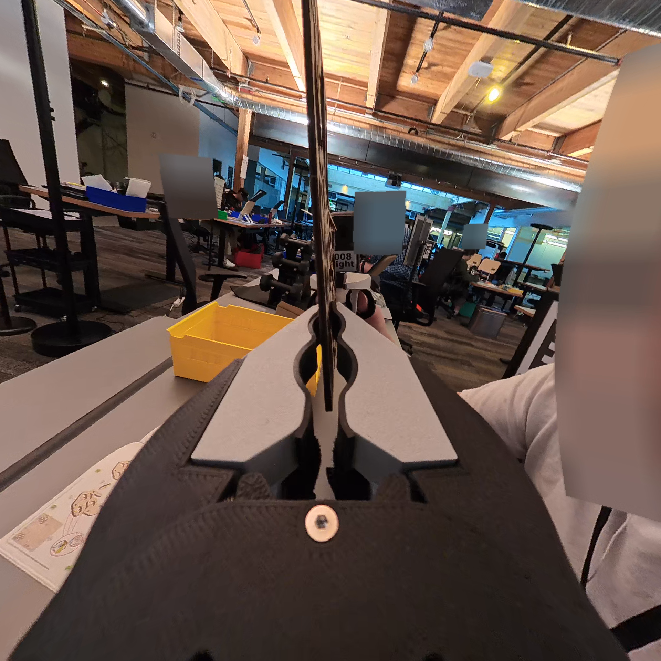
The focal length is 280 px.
- From the camera, how far is the grey table @ (71, 386)?
A. 0.96 metres B. 1.97 metres C. 0.47 metres D. 0.23 metres
- C
- what is distance of the white sleeve @ (515, 422) to the camera
A. 0.20 metres B. 0.40 metres C. 0.10 metres
- B
- Which of the surface at (545, 113) and the printed instruction sheet @ (61, 525) is at the front, depth-wise?
A. the surface at (545, 113) B. the printed instruction sheet @ (61, 525)
- B
- Assess if the surface at (464, 280) is at a larger distance from the camera than the surface at (475, 370).
A. Yes B. No
- A
- Compare the surface at (179, 283) with the surface at (135, 37): which one is closer to the camera?
A. the surface at (135, 37) B. the surface at (179, 283)
- B
- What is the distance between the white sleeve @ (515, 422) and the printed instruction sheet @ (61, 525), measured point to point?
A. 0.36 metres B. 0.55 metres
- B
